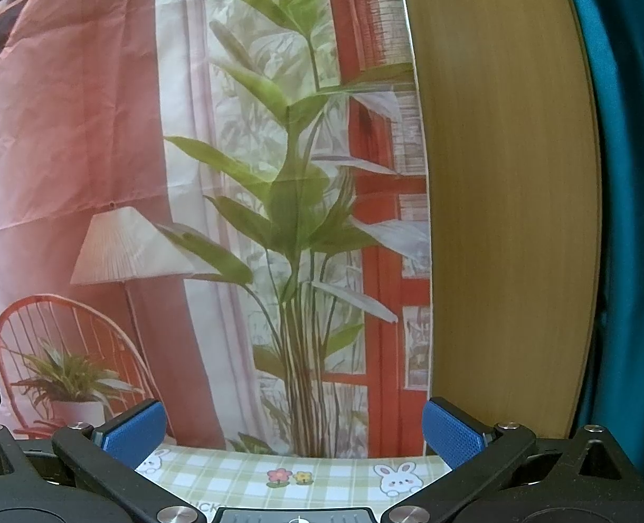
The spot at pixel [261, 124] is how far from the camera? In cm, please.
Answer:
56.2 cm
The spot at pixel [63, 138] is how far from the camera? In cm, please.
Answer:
55.3 cm
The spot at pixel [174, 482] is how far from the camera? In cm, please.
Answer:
57.3 cm
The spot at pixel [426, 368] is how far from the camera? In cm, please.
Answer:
63.6 cm
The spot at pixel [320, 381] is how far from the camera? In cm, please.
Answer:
65.8 cm
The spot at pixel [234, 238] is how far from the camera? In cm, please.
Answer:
60.1 cm
